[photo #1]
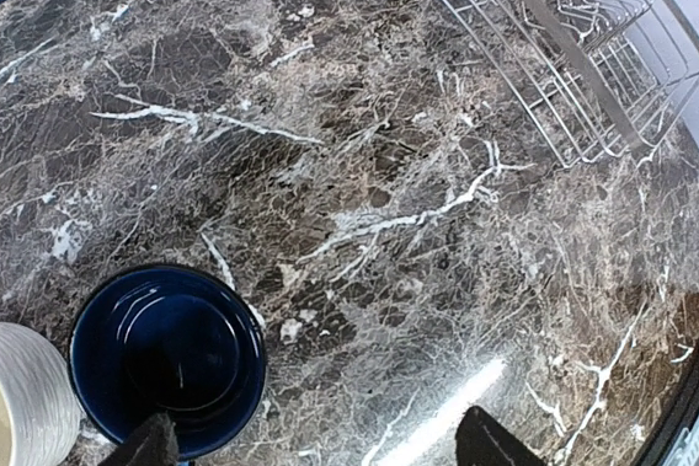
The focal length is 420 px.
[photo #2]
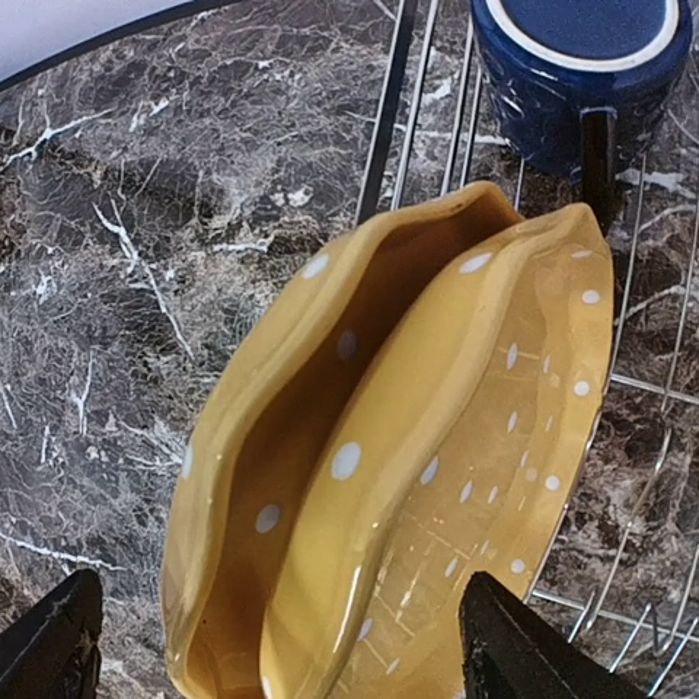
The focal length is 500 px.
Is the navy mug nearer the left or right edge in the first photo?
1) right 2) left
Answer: 2)
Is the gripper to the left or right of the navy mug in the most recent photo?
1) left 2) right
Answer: 1)
